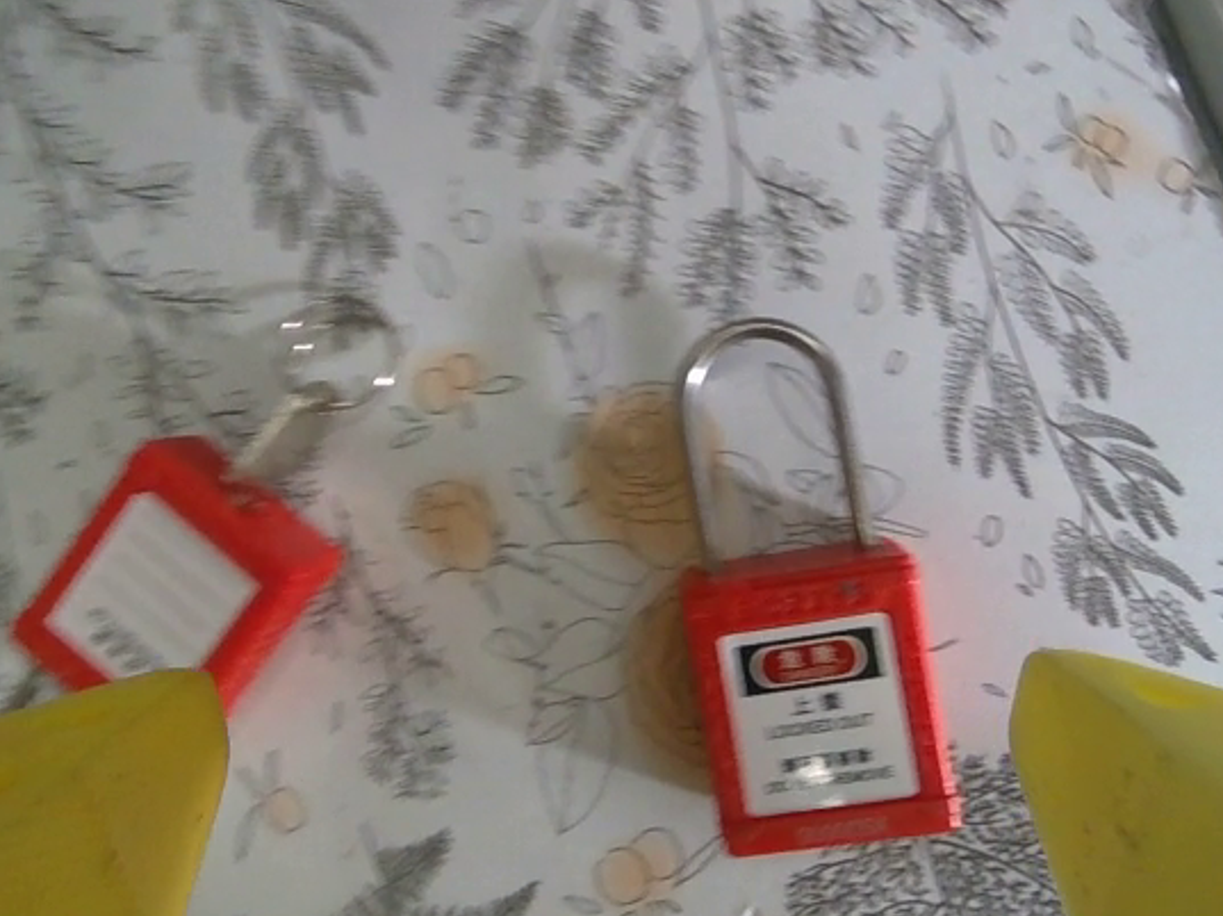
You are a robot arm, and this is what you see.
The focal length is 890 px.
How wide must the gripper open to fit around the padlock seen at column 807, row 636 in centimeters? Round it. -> That'd be about 4 cm.
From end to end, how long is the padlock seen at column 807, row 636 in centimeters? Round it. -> 9 cm end to end.
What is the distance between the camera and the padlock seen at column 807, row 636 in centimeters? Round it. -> Maybe 14 cm.
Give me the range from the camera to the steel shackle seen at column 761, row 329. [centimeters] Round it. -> It's about 16 cm away.
